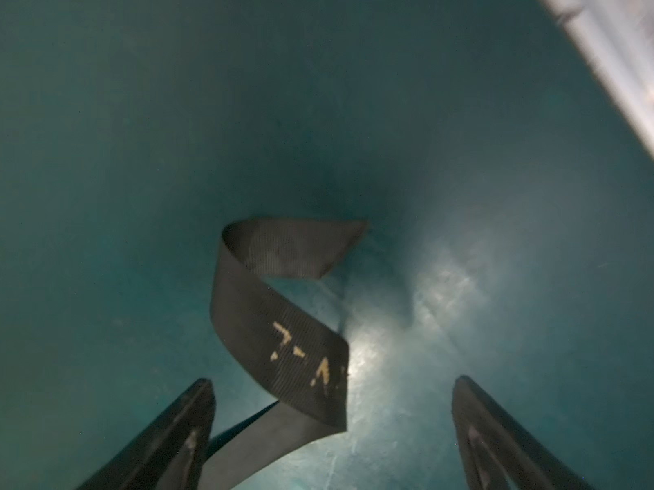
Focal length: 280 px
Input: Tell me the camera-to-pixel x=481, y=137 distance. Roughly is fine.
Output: 11 centimeters
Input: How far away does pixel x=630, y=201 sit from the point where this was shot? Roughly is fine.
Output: 11 centimeters
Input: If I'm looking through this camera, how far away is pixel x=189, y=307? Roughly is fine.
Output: 13 centimeters
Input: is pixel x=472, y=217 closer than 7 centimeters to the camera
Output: No
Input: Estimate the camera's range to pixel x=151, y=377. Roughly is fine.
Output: 14 centimeters
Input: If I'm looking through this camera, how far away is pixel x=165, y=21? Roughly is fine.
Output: 10 centimeters
